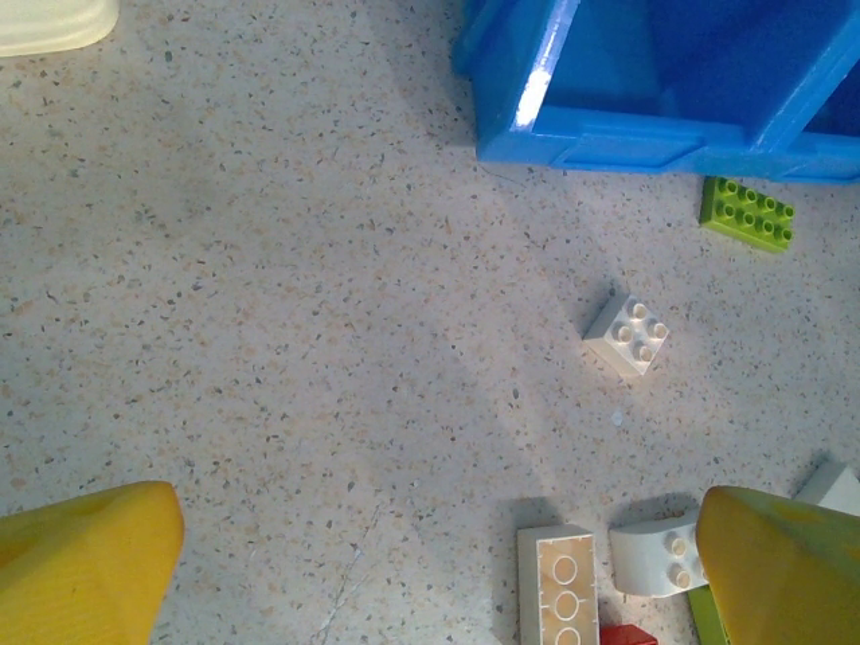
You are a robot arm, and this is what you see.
Jaw opening for the green lego seen at (735, 211) (cm)? Tell me briefly. -> Just about 3.1cm.
